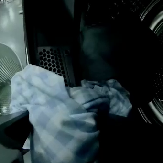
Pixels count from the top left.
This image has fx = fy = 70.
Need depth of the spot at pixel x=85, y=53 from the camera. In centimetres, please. 13 centimetres
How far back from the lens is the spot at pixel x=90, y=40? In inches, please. 5 inches
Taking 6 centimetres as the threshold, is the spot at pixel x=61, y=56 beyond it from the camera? Yes
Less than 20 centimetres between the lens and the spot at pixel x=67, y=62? Yes
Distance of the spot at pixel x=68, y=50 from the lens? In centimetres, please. 11 centimetres
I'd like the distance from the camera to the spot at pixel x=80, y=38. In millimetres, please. 129 millimetres
